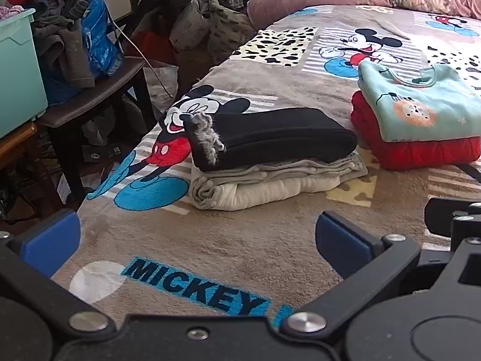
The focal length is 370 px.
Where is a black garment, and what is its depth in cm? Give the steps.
Pixel: (299, 132)
Opposite edges: (190, 143), (352, 131)
Apparent span = sqrt((352 - 190)**2 + (143 - 131)**2) = 162 px
True span ~ 23.1 cm
Depth = focal length * true span / apparent span = 370 * 23.1 / 162 = 52.8 cm
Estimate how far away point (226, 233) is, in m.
0.444
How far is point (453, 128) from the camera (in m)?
0.451
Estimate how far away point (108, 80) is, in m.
1.189
